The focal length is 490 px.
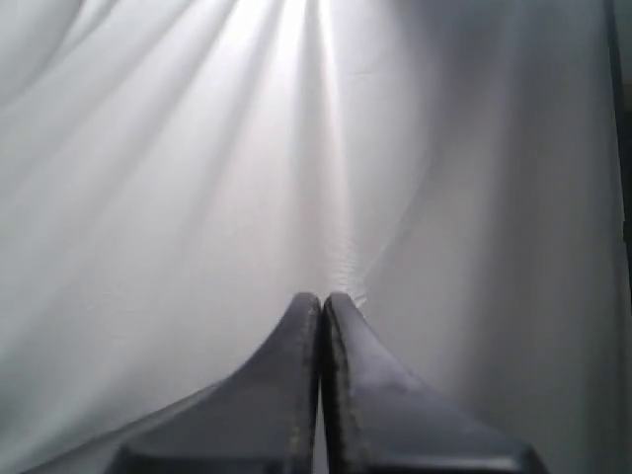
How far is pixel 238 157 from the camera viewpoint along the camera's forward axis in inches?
32.57

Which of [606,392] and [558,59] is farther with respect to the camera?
[606,392]

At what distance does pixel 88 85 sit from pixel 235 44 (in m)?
0.254

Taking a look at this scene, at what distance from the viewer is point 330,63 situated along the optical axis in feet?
2.614

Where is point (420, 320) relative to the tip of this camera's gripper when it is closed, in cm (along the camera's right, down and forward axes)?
(18.5, 14.9, 74.6)

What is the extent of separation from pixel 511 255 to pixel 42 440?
90.2 centimetres

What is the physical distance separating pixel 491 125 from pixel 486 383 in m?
0.459

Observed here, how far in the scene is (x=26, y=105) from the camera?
2.692ft

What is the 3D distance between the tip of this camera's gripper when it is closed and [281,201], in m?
0.721

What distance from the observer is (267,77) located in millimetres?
811

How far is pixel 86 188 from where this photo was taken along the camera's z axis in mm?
838

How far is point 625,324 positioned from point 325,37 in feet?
2.405

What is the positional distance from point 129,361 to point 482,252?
65.9cm

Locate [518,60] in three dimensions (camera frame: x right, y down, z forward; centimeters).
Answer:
(34.4, -26.6, 83.1)

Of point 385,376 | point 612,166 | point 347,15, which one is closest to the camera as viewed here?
point 385,376

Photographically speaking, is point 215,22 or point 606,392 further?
point 606,392

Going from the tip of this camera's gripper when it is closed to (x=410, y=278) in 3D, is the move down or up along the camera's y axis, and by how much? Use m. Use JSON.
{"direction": "down", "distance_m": 0.074}

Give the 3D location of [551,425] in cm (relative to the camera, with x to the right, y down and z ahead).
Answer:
(43.3, 38.0, 90.1)

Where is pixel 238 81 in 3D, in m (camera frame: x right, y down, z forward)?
(-0.128, -0.228, 0.814)

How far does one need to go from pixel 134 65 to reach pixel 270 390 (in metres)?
0.846

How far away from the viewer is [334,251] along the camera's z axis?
0.844 metres

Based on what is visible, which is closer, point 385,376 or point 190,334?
point 385,376

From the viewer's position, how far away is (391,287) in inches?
33.71

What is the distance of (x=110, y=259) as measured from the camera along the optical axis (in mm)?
858

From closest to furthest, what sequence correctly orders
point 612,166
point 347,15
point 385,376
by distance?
point 385,376 < point 347,15 < point 612,166

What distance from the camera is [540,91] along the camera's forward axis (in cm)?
83.4

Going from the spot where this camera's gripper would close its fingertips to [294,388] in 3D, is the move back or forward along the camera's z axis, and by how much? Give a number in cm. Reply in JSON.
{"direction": "back", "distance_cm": 4.7}
